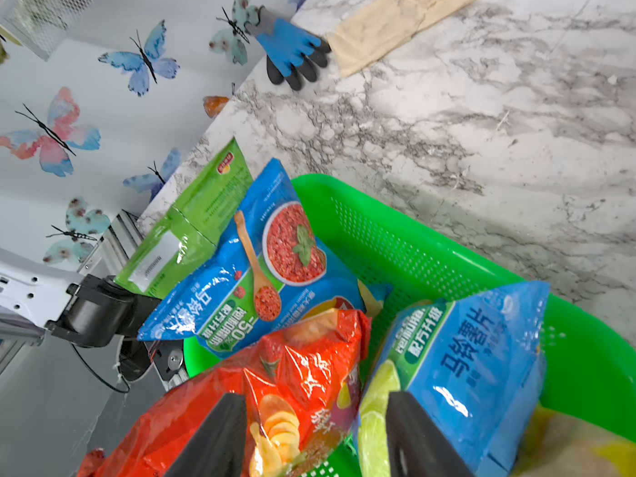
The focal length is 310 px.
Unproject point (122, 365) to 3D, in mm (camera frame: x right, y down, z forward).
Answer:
(-325, 196, 491)

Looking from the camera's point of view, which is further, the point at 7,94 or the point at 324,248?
the point at 7,94

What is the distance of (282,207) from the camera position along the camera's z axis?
23.2cm

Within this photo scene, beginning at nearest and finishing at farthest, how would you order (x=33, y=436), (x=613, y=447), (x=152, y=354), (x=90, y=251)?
(x=613, y=447) < (x=152, y=354) < (x=33, y=436) < (x=90, y=251)

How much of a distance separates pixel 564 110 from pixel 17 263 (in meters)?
0.653

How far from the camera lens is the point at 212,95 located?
70.1 centimetres

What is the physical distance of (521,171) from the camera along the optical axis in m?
0.368

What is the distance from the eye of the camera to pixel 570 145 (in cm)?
35.7

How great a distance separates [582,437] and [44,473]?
0.737 metres

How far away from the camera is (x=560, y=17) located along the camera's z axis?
418 mm

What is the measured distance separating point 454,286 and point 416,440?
0.842 ft

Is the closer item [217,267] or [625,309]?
[217,267]

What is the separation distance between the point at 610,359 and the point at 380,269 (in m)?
0.216

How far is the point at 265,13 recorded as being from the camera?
668mm

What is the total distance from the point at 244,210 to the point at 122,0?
0.564 meters

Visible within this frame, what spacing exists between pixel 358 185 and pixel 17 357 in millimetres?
806

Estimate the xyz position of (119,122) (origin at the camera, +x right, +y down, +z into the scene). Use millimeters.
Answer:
(-404, -220, 603)

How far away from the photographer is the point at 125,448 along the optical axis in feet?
0.533

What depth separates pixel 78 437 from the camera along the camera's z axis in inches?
19.41

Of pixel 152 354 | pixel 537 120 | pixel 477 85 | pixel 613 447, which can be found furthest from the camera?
pixel 152 354

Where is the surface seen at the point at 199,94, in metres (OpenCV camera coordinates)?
(-0.270, -0.303, 0.680)

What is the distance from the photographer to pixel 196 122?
70.3cm

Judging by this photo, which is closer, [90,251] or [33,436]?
[33,436]
